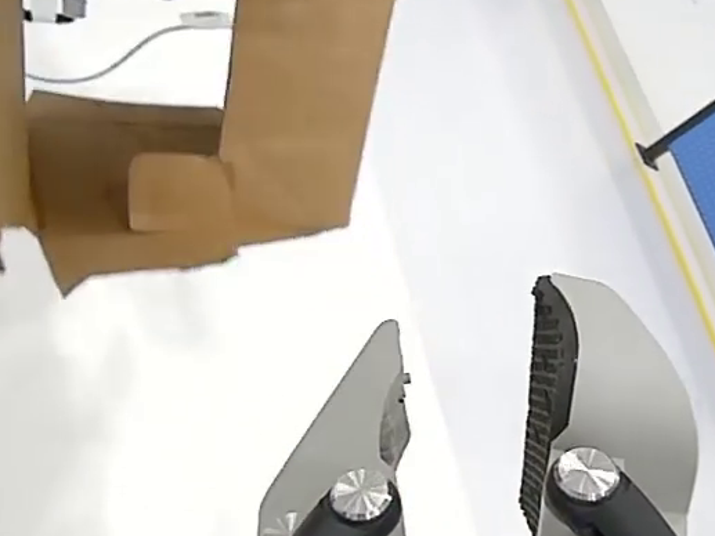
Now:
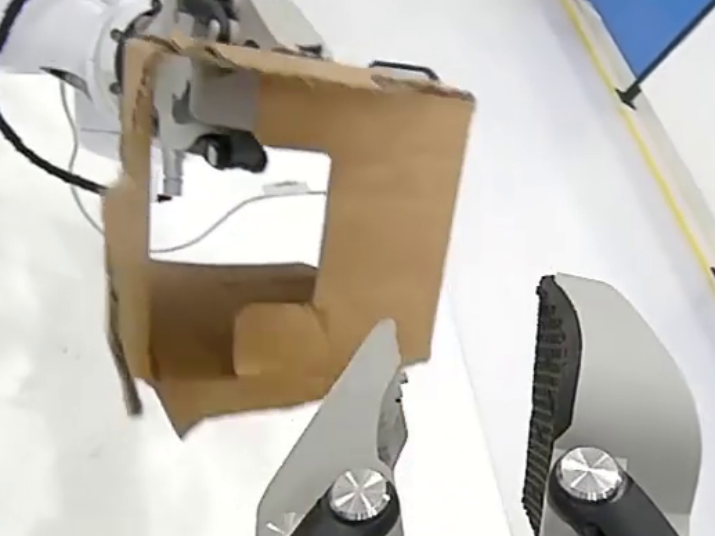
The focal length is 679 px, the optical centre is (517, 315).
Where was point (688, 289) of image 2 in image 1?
[610, 160]
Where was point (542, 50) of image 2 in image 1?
out of view
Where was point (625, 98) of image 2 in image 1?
out of view
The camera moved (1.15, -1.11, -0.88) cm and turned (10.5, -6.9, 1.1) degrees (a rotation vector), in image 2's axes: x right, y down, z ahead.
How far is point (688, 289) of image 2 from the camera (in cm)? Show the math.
Same point in image 1: (610, 160)
Lens distortion: small
With the camera's turn undone = (610, 160) rotated by (-10.5, 6.9, -1.1) degrees = (690, 283)
Parallax in y = 283 - 289 = -6 px, too small to triangulate
Depth ~ 270.6 cm
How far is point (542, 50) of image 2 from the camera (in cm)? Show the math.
Same point in image 1: out of view, so can't triangulate
Depth ~ 321.4 cm
